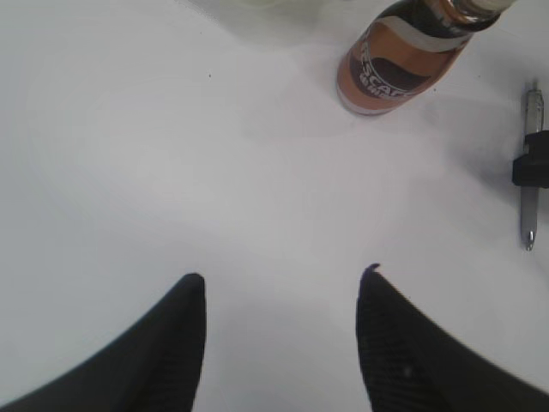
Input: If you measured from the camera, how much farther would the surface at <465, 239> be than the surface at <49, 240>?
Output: 55 mm
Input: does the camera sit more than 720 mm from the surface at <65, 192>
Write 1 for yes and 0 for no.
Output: 0
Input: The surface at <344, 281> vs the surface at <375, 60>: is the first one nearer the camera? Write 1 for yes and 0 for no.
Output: 0
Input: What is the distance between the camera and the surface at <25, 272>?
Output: 285 mm
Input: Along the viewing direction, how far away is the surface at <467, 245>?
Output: 344 mm
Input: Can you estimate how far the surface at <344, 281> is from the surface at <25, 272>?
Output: 224 mm
